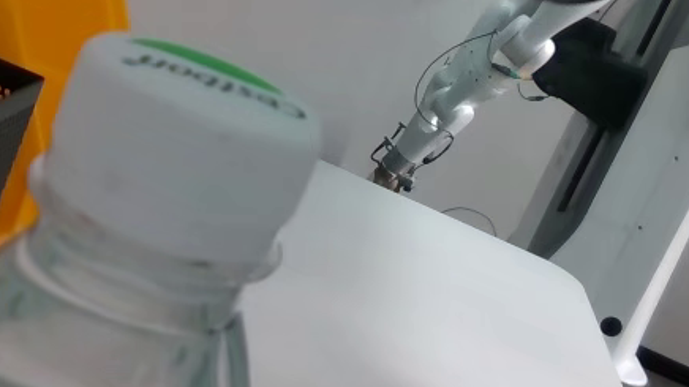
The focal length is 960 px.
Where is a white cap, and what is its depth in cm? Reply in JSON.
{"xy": [179, 150], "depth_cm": 10.3}
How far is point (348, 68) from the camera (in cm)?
80.0
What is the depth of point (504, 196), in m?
2.17
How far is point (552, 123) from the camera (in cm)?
212.8
